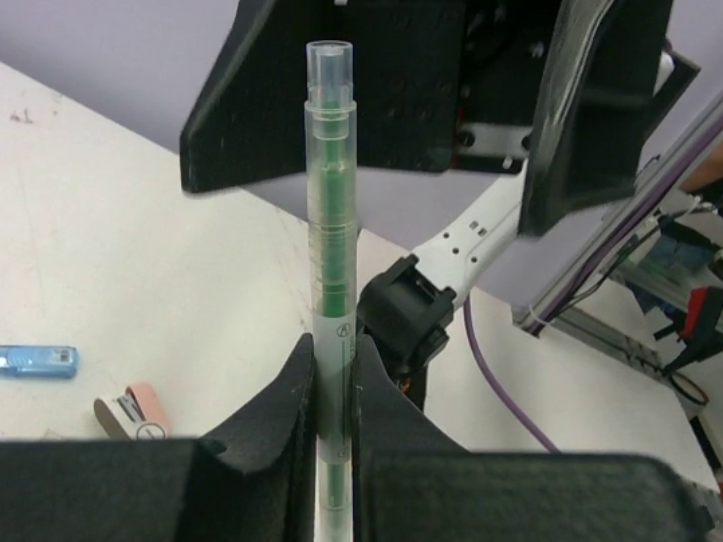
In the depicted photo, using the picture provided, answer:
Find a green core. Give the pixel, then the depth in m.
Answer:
[329, 200], 0.104 m

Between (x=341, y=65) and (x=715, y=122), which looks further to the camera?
(x=715, y=122)

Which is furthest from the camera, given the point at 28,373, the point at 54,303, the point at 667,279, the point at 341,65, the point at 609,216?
the point at 667,279

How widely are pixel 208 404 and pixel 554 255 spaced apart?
1.787ft

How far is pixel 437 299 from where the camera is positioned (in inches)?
18.34

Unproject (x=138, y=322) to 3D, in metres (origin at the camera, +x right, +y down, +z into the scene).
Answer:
(-0.210, 0.049, 0.492)

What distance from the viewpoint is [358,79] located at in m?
0.165

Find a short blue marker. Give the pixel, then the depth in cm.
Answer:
(14, 358), 39.6 cm

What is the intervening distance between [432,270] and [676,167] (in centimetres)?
37.8

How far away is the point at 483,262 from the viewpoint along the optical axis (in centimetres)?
47.4

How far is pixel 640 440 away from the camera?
737mm

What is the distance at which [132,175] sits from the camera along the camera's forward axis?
2.146 ft

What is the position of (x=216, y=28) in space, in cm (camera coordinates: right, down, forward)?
(-18.8, -31.3, 68.2)

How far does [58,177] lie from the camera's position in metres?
0.590

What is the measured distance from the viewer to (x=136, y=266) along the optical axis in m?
0.543

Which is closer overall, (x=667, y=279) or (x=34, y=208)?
(x=34, y=208)

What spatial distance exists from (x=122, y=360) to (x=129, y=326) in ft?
0.135

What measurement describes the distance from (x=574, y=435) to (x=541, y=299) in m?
0.207

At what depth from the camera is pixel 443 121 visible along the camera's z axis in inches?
6.35
